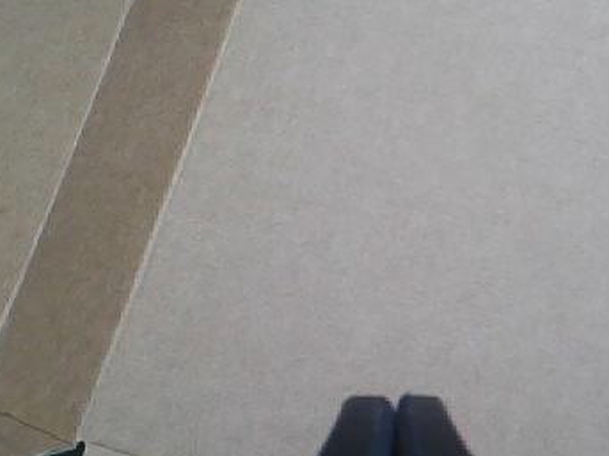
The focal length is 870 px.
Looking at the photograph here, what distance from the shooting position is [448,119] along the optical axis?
33.7cm

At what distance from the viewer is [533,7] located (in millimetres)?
339

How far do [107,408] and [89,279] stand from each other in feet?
0.185

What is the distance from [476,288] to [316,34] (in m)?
0.138

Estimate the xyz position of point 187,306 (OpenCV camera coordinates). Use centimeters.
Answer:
(-4.6, 3.1, 35.5)

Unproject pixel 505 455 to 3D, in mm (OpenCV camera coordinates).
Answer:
(66, 74, 283)

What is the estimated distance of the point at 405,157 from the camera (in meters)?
0.339

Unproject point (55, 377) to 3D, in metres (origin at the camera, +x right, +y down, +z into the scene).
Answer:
(-0.100, 0.060, 0.366)

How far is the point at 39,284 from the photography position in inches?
15.35

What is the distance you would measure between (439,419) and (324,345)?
0.217m

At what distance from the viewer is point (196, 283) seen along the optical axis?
1.172ft

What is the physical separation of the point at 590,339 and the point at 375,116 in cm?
12.5

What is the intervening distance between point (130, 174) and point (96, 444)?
11.4 centimetres

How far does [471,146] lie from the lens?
32.9 cm

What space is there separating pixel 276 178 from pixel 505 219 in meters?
0.098

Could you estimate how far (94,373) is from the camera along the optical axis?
1.176 feet

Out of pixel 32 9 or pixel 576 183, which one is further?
pixel 32 9

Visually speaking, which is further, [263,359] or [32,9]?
[32,9]

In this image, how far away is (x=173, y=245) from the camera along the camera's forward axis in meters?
0.369

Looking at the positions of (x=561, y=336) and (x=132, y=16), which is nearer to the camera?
(x=561, y=336)

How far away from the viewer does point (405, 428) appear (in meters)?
0.105
